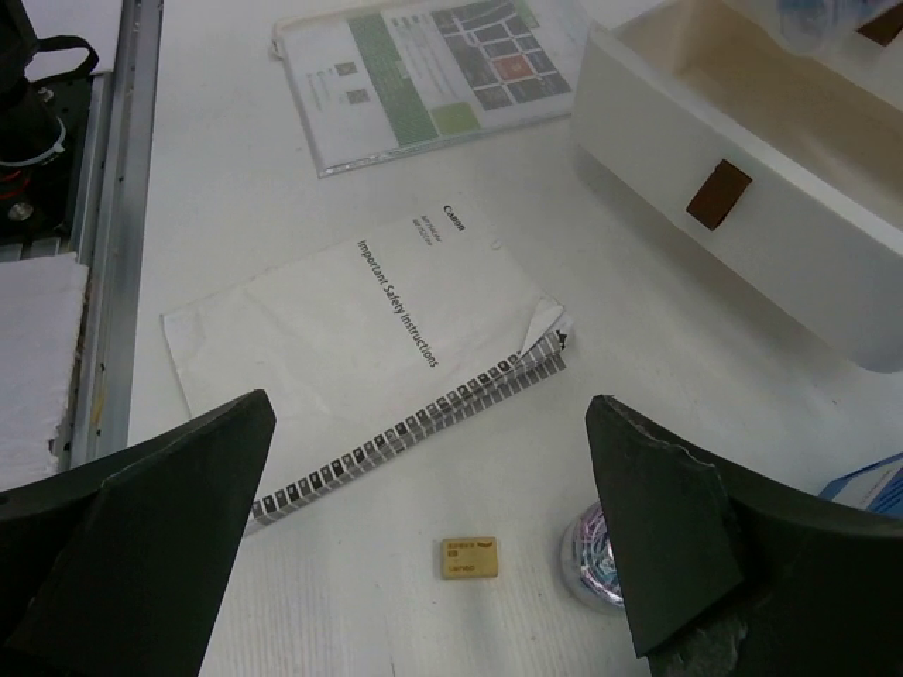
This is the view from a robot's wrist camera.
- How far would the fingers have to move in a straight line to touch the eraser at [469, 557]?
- 206 mm
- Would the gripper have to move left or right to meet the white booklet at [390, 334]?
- Left
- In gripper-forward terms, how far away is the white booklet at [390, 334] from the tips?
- 177 mm
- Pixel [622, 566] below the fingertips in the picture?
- Yes
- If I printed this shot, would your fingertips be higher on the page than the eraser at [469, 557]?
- Yes
